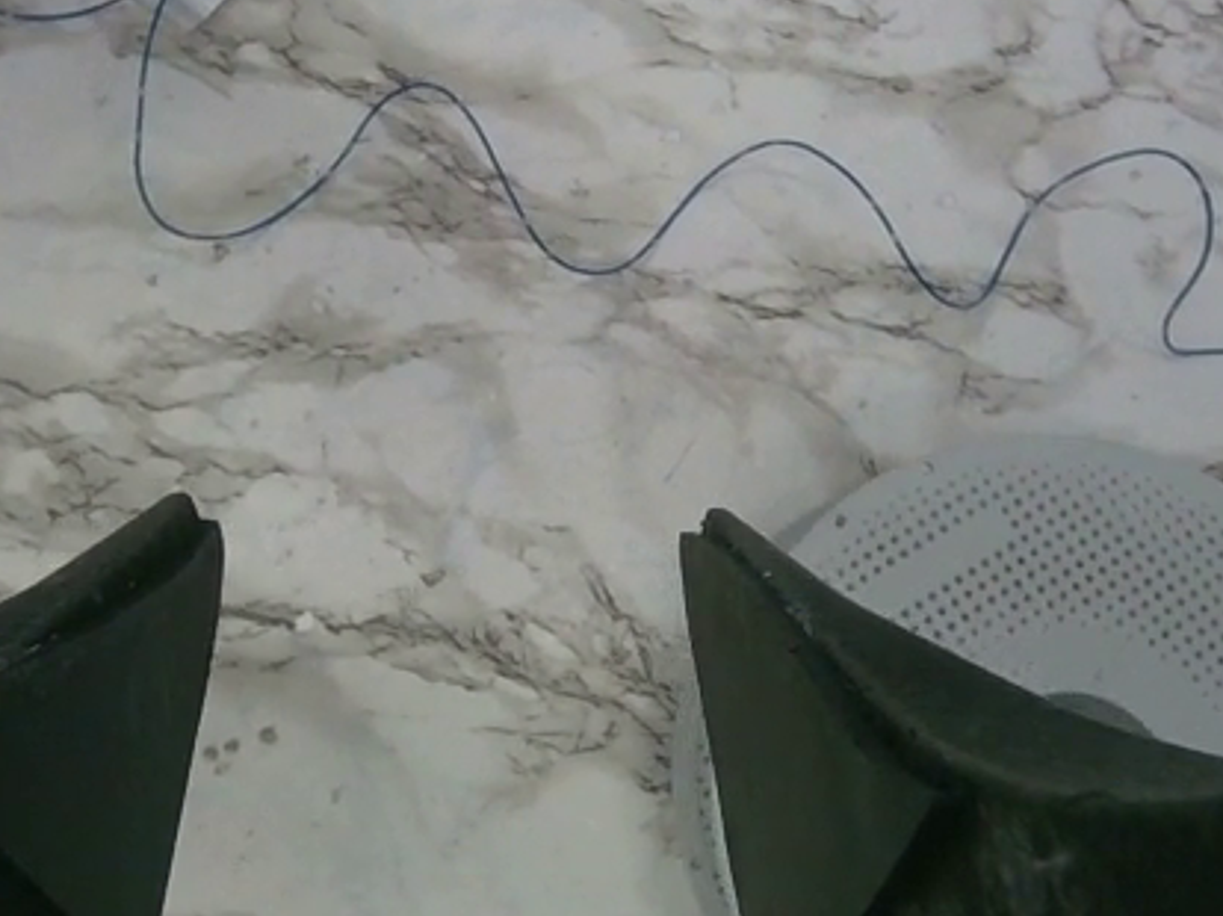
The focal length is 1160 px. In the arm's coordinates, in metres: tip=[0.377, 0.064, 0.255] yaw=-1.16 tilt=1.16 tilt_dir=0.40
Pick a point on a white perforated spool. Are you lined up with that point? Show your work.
White perforated spool: pixel (1094, 571)
Going straight down, the gripper lands at: (457, 657)
Gap right in the image ~ 0.179 m
Gap up in the image ~ 0.017 m
Image right, in the arm's axes = (cos(yaw), sin(yaw)) = (cos(-1.16), sin(-1.16)) = (0.399, -0.917)
Image up, in the arm's axes = (-sin(yaw), cos(yaw)) = (0.917, 0.399)
Move = gap right * image right + gap up * image up = 0.179 * (0.399, -0.917) + 0.017 * (0.917, 0.399) = (0.087, -0.157) m
Target = tip + move = (0.377, 0.064) + (0.087, -0.157) = (0.464, -0.093) m
Length of the move = sqrt(0.087**2 + (-0.157)**2) = 0.179 m
Lined up (within 0.02 m)? 0.179 >= 0.02, so no
